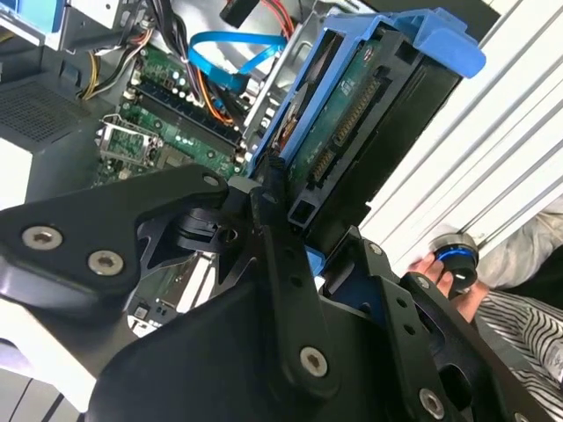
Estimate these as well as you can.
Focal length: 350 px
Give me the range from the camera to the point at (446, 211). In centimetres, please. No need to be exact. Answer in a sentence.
The point at (446, 211) is at a depth of 48cm.

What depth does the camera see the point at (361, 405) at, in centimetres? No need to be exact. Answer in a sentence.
The point at (361, 405) appears at a camera distance of 7cm.

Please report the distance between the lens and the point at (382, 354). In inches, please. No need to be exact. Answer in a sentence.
The distance between the lens and the point at (382, 354) is 3in.

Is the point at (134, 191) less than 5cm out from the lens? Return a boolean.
false

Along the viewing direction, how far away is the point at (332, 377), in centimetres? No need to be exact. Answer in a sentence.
The estimated depth of the point at (332, 377) from the camera is 6cm.

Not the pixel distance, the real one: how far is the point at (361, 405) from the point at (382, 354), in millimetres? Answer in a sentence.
As the crow flies, the point at (361, 405) to the point at (382, 354) is 16mm.

